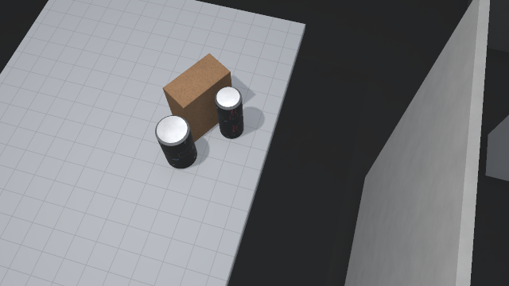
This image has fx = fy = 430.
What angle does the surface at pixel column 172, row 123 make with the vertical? 90 degrees
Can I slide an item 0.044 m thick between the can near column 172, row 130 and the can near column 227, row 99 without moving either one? yes
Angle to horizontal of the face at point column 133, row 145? 0 degrees
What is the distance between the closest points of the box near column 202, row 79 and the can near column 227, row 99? 0.006 m
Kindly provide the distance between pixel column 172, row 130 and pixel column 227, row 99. 0.120 m
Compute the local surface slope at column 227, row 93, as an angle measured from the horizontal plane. 0 degrees
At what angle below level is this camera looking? 64 degrees
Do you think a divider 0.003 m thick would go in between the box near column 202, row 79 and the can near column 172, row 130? yes
